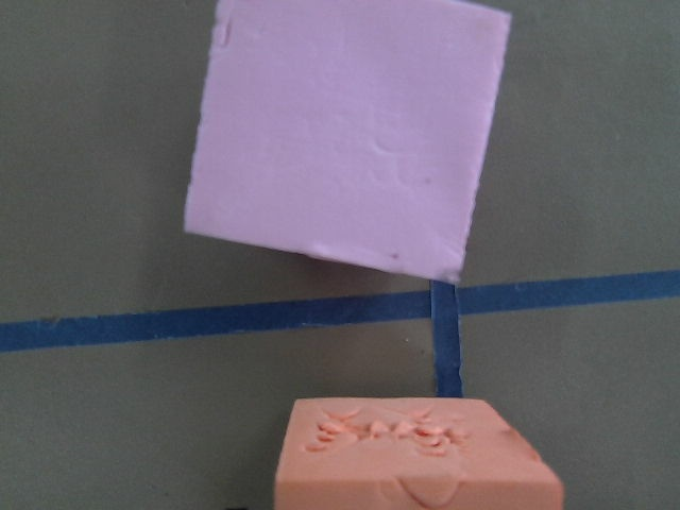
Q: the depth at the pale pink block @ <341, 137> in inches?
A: 4.2
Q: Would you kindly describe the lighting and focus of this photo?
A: Dim lighting, slightly soft focus
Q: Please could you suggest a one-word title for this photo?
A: Blocks
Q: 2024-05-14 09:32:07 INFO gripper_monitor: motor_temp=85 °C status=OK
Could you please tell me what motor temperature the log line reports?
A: 85 °C
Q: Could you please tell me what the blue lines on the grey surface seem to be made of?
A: They seem to be made of strips of adhesive tape.
